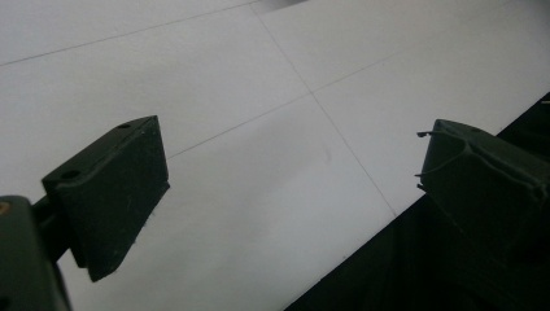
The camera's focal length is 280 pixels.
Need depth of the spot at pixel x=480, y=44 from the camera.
29.2 centimetres
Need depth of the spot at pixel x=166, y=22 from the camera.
19.9 centimetres
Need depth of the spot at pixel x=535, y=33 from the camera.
32.9 centimetres
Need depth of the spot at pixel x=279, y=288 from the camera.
15.6 centimetres
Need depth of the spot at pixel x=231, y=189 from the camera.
16.9 centimetres
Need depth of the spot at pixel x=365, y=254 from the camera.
17.5 centimetres
